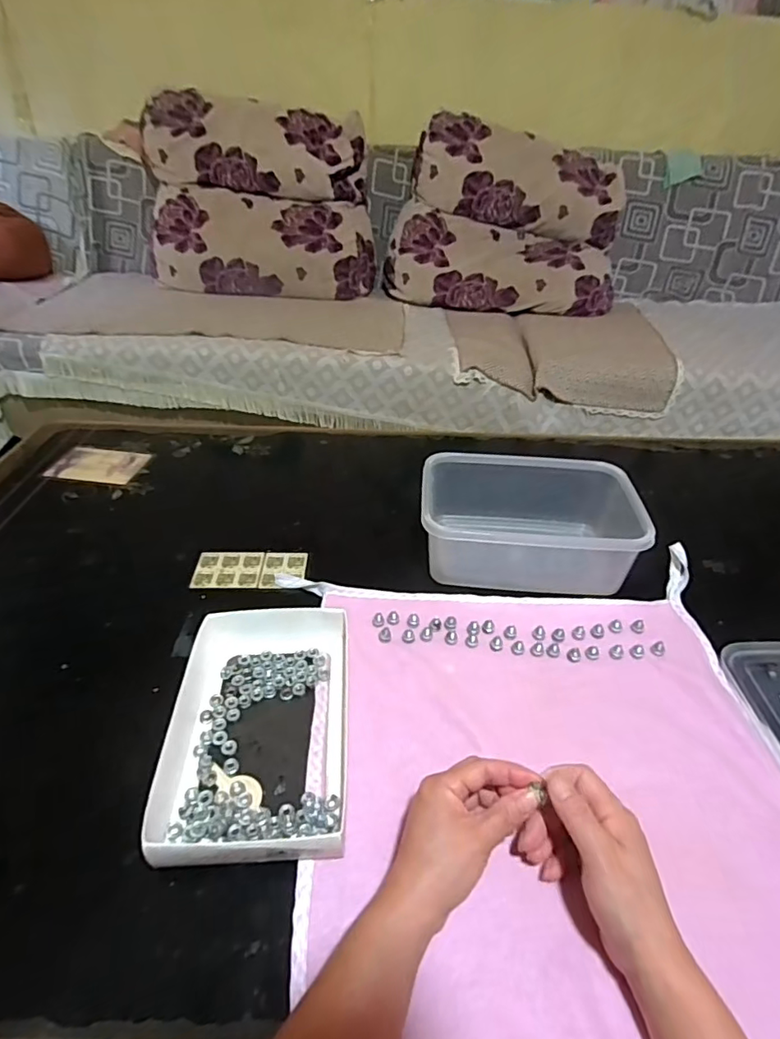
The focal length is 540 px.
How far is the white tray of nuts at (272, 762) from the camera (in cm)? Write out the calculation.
Edge pixels: (244, 610), (244, 862)
True size ≈ 20.9 cm
Size in pixels = 862 - 610 = 252 px
Depth = focal length · true size / size in pixels = 540 · 20.9 / 252 = 44.8 cm
